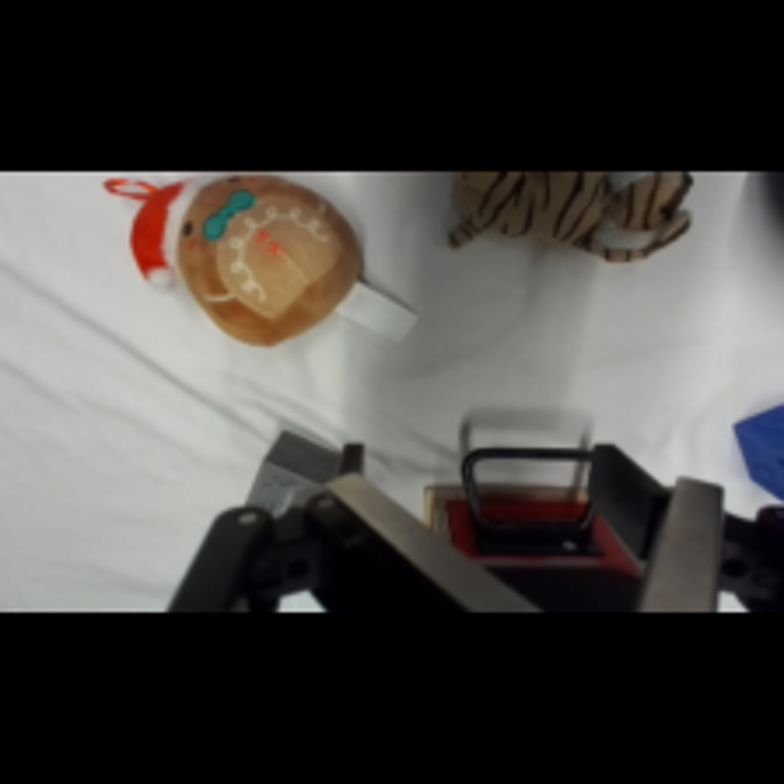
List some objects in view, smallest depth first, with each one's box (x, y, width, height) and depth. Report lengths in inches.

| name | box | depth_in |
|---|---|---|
| gingerbread plush toy | [105, 175, 255, 171] | 9.1 |
| tiger plush toy | [452, 172, 241, 90] | 9.6 |

